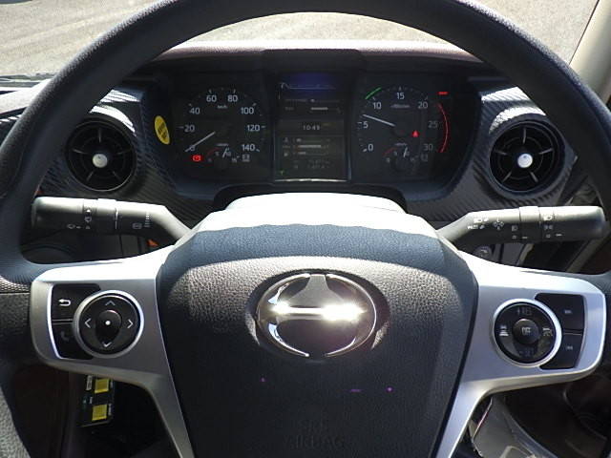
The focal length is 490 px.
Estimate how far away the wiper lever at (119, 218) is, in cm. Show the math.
Opposite edges: (31, 208), (189, 229)
Real span ≈ 12.1 cm
Span in the image = √((189 − 31)² + (229 − 208)²) = 159 px
Depth = focal length × real span ÷ span in the image = 490 × 12.1 ÷ 159 = 37.3 cm
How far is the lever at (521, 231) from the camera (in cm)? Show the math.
Opposite edges: (441, 235), (604, 217)
Real span ≈ 12.5 cm
Span in the image = √((604 − 441)² + (235 − 217)²) = 164 px
Depth = focal length × real span ÷ span in the image = 490 × 12.5 ÷ 164 = 37.3 cm
